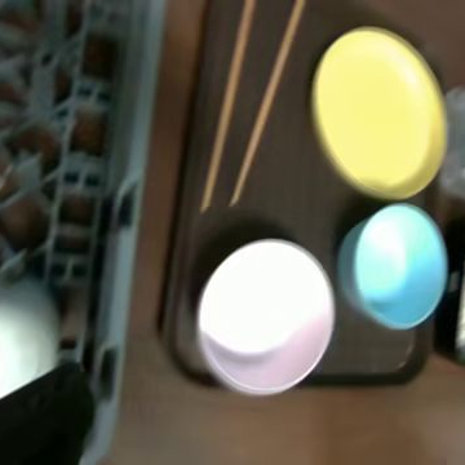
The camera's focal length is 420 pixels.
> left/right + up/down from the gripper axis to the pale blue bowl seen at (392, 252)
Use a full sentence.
The alignment correction needed for the pale blue bowl seen at (392, 252) in the tool frame is 11.8 cm right and 14.9 cm down.
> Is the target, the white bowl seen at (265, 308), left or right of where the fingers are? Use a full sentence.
To center on the white bowl seen at (265, 308), the arm must translate left.
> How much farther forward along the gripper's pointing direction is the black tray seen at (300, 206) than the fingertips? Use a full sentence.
In the gripper's forward direction, the gap from the tips to the black tray seen at (300, 206) measures 31.1 cm.
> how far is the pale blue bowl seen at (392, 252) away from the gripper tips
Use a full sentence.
Distance from the claw tips to the pale blue bowl seen at (392, 252) is estimated at 38.2 cm.
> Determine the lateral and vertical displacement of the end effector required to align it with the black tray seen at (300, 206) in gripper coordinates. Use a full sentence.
The alignment correction needed for the black tray seen at (300, 206) in the gripper's frame is 1.6 cm right and 8.6 cm down.
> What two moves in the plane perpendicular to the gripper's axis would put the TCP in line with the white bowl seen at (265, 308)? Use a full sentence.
Aligning the claw with the white bowl seen at (265, 308) in gripper coordinates takes 1.7 cm left and 15.5 cm down.
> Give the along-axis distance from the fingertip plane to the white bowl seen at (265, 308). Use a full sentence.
The forward offset of the white bowl seen at (265, 308) from the gripper's fingertips along the tool axis is 23.9 cm.
